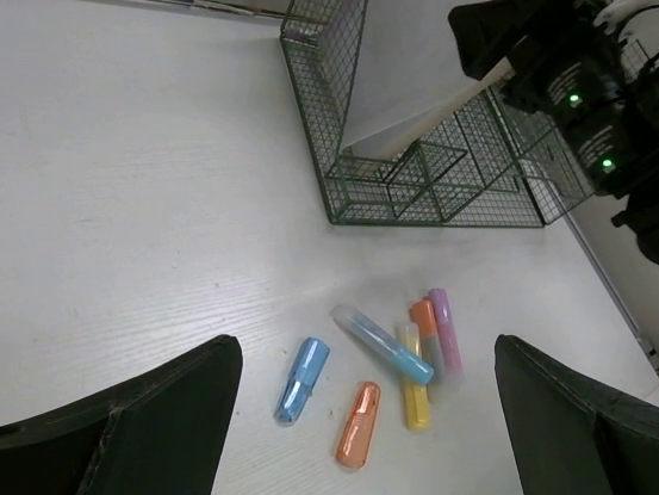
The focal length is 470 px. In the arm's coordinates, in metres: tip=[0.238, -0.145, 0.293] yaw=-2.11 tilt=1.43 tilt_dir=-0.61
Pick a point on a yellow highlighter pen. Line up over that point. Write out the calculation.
Yellow highlighter pen: pixel (406, 330)
Where the gripper would land: (203, 474)
Offset right in the picture ≈ 0.189 m
Offset up in the picture ≈ 0.167 m
Picture right, in the arm's axes = (cos(yaw), sin(yaw)) = (cos(-2.11), sin(-2.11)) = (-0.513, -0.858)
Picture up, in the arm's axes = (-sin(yaw), cos(yaw)) = (0.858, -0.513)
Move = offset right × picture right + offset up × picture up = 0.189 × (-0.513, -0.858) + 0.167 × (0.858, -0.513) = (0.046, -0.248) m
New position = tip + move = (0.238, -0.145) + (0.046, -0.248) = (0.284, -0.393) m
Length of the move = √(0.046² + (-0.248)²) = 0.252 m
Already lined up (within 0.02 m)? 0.252 ≥ 0.02, so no
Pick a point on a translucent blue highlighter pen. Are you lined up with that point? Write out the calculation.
Translucent blue highlighter pen: pixel (348, 316)
Where the gripper would land: (203, 474)
Offset right in the picture ≈ 0.114 m
Offset up in the picture ≈ 0.164 m
Picture right, in the arm's axes = (cos(yaw), sin(yaw)) = (cos(-2.11), sin(-2.11)) = (-0.513, -0.858)
Picture up, in the arm's axes = (-sin(yaw), cos(yaw)) = (0.858, -0.513)
Move = offset right × picture right + offset up × picture up = 0.114 × (-0.513, -0.858) + 0.164 × (0.858, -0.513) = (0.082, -0.182) m
New position = tip + move = (0.238, -0.145) + (0.082, -0.182) = (0.320, -0.327) m
Length of the move = √(0.082² + (-0.182)²) = 0.200 m
Lined up (within 0.02 m)? 0.200 ≥ 0.02, so no
